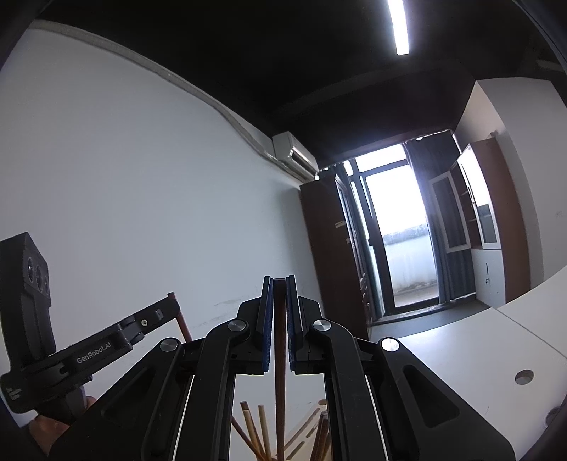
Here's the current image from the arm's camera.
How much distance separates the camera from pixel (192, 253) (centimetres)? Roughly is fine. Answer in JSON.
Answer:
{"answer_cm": 93}
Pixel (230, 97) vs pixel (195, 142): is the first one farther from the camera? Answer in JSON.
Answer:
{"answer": true}
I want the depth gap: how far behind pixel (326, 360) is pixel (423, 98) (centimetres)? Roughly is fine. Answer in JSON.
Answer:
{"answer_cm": 185}
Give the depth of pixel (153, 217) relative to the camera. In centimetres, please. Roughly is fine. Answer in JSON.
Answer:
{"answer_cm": 78}
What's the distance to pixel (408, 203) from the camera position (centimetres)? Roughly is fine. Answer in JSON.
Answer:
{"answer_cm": 275}
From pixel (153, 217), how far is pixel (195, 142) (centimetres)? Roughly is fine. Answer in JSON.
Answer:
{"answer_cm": 57}
